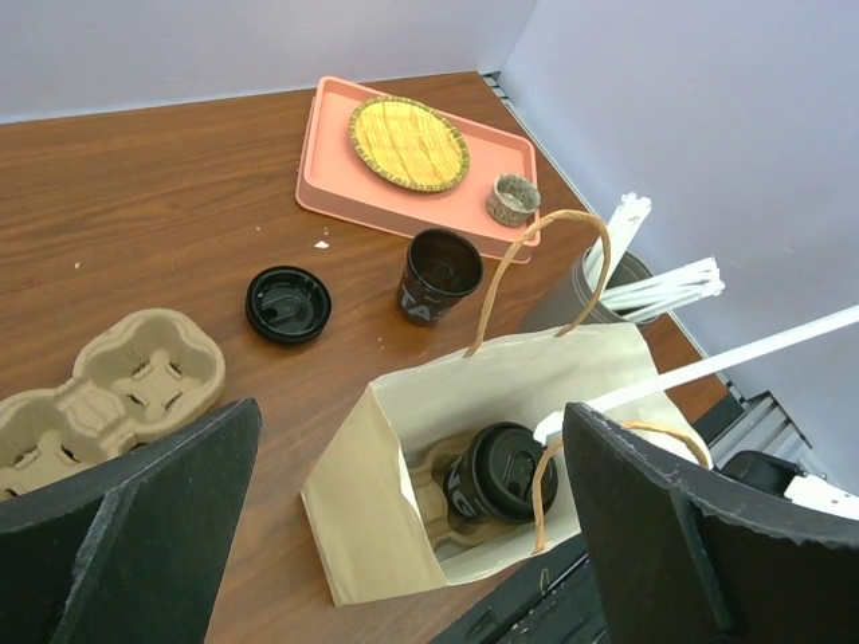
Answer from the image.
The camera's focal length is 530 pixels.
**Question:** In which direction, left or right, would the black lid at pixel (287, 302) need to slide to be horizontally centred in this wrist-camera image?
Options: right | left
**Answer:** right

**Question:** In the image, should the paper bag at pixel (517, 379) move up or down to reach the black coffee cup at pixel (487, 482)?
Options: down | up
**Answer:** down

**Question:** The black lid remains still. In the picture, must the black coffee cup travel down or up to get to it?
Options: up | down
**Answer:** up

